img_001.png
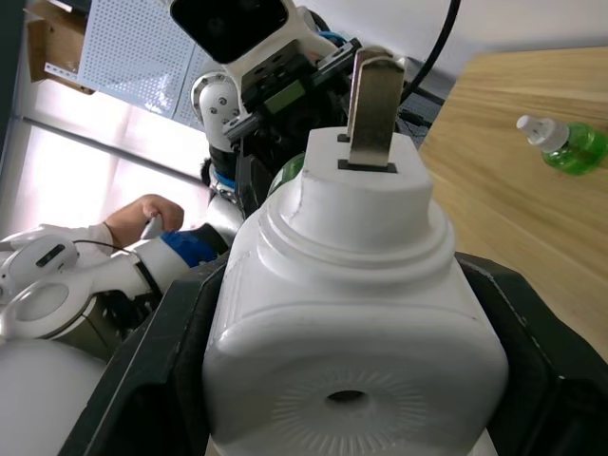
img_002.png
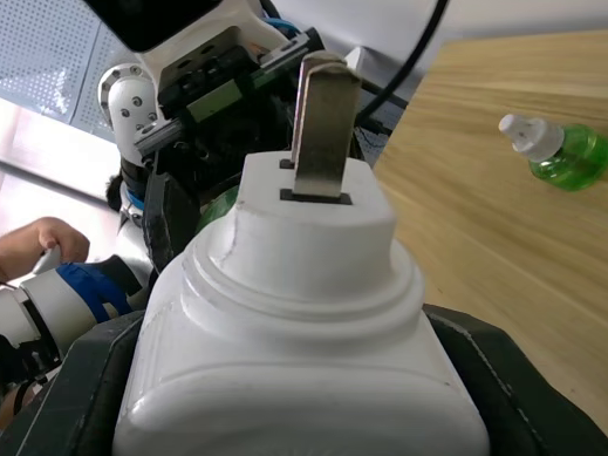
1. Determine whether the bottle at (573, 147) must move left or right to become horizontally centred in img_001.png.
Left
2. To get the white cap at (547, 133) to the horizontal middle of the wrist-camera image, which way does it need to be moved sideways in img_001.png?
Left
